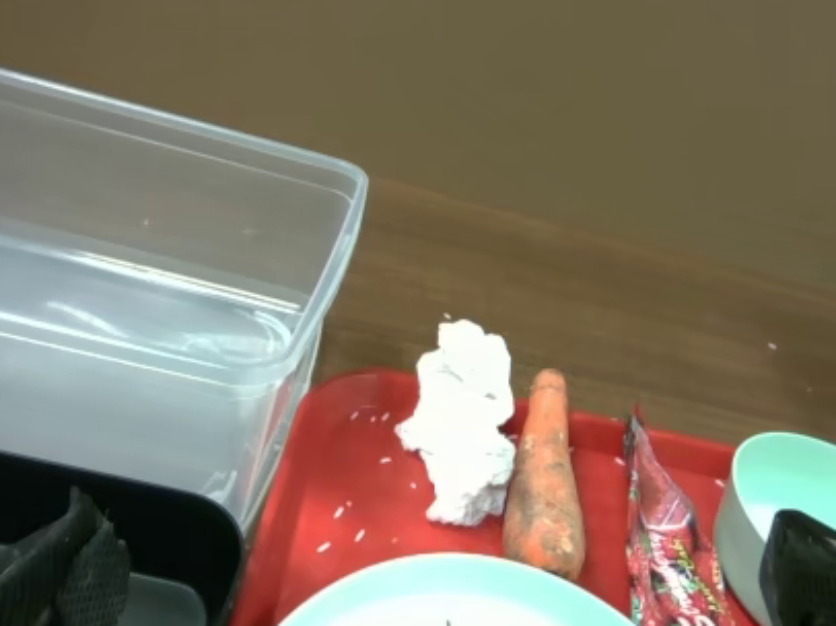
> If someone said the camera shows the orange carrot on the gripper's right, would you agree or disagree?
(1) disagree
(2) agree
2
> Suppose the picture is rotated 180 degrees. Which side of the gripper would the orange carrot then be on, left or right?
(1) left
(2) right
1
